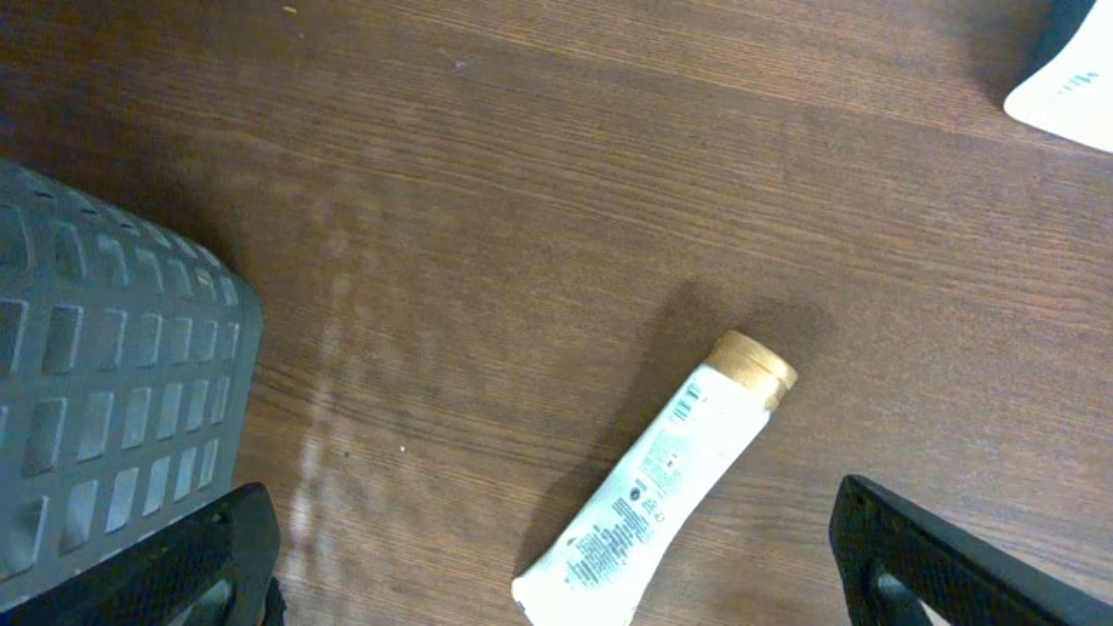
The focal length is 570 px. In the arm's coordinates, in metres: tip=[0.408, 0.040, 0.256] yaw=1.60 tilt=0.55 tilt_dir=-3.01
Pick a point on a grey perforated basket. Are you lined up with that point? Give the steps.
Grey perforated basket: pixel (129, 315)
Spot straight below the gripper: (580, 406)
Error right in the image ≈ -0.187 m
Error up in the image ≈ 0.043 m
Image right, in the arm's axes = (cos(yaw), sin(yaw)) = (cos(1.60), sin(1.60)) = (-0.029, 1.000)
Image up, in the arm's axes = (-sin(yaw), cos(yaw)) = (-1.000, -0.029)
Move = error right × image right + error up × image up = -0.187 × (-0.029, 1.000) + 0.043 × (-1.000, -0.029) = (-0.038, -0.188) m
Goal = tip + move = (0.408, 0.040) + (-0.038, -0.188) = (0.370, -0.148) m
Distance to move = √((-0.038)² + (-0.188)²) = 0.192 m
Lined up (within 0.02 m)? 0.192 ≥ 0.02, so no
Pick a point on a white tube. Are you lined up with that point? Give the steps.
White tube: pixel (581, 588)
Spot straight below the gripper: (580, 406)
Error right in the image ≈ 0.002 m
Error up in the image ≈ -0.099 m
Image right, in the arm's axes = (cos(yaw), sin(yaw)) = (cos(1.60), sin(1.60)) = (-0.029, 1.000)
Image up, in the arm's axes = (-sin(yaw), cos(yaw)) = (-1.000, -0.029)
Move = error right × image right + error up × image up = 0.002 × (-0.029, 1.000) + (-0.099) × (-1.000, -0.029) = (0.099, 0.005) m
Goal = tip + move = (0.408, 0.040) + (0.099, 0.005) = (0.507, 0.045) m
Distance to move = √(0.099² + 0.005²) = 0.099 m
Lined up (within 0.02 m)? 0.099 ≥ 0.02, so no
